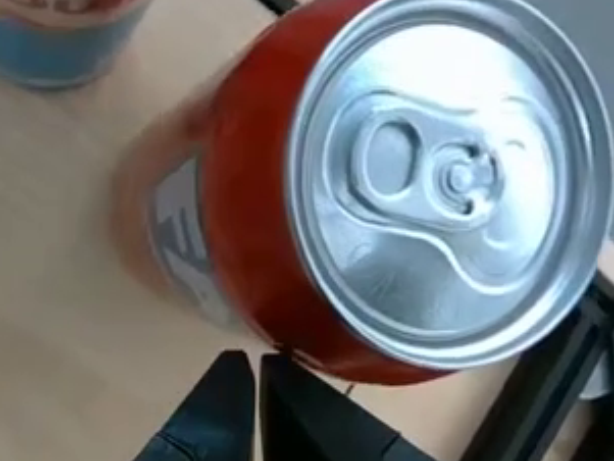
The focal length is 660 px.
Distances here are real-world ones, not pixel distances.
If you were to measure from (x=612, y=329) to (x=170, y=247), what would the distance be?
9.67 inches

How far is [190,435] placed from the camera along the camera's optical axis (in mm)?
72

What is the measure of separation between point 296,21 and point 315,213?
0.028 m

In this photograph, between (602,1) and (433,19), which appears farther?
(602,1)

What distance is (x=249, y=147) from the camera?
0.094m

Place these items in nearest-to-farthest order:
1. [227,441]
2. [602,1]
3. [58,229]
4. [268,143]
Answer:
[227,441] → [268,143] → [58,229] → [602,1]

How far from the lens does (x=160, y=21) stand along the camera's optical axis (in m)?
0.202

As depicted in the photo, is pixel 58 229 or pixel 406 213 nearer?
pixel 406 213

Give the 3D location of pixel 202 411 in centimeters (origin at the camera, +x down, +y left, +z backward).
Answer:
(2.2, 1.3, -7.9)

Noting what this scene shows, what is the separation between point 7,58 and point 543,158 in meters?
0.123

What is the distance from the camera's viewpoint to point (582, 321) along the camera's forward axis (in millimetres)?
305

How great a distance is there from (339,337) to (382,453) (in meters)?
0.027

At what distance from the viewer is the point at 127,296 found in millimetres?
198

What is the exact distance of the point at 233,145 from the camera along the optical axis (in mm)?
96

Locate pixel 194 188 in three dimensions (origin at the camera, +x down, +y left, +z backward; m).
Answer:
(-0.007, 0.018, -0.106)

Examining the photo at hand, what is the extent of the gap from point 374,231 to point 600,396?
0.261 metres

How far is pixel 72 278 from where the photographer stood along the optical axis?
0.625ft

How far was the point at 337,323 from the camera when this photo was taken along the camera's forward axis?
0.094 meters

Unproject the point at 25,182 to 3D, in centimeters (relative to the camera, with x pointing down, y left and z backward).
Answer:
(-1.4, 8.2, -18.5)

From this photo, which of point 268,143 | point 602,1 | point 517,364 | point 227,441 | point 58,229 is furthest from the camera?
point 602,1

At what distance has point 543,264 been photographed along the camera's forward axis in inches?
4.26

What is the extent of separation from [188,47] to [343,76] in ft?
0.409

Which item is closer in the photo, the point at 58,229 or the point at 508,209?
the point at 508,209
